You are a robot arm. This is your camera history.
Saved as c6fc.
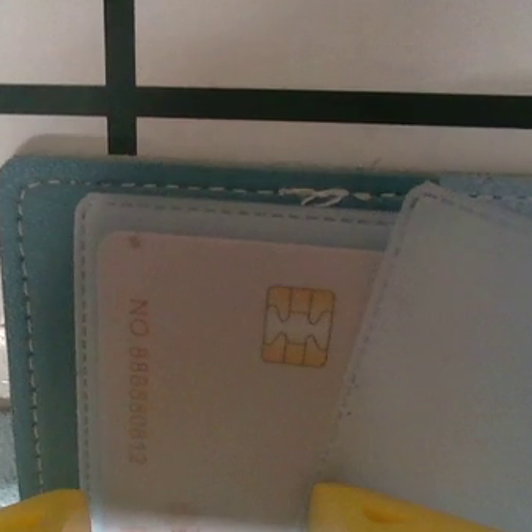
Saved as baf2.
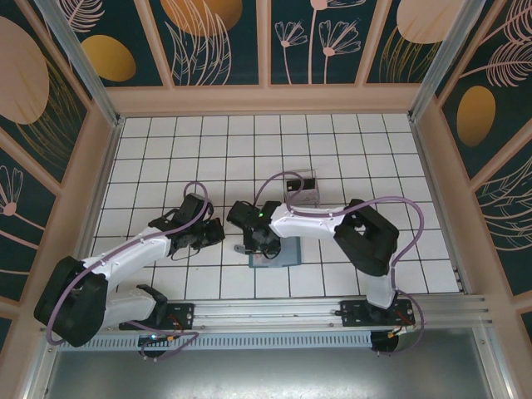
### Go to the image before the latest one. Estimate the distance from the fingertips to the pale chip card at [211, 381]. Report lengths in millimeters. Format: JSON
{"answer_mm": 22}

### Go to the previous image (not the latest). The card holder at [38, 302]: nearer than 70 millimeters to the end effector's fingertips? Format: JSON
{"answer": true}

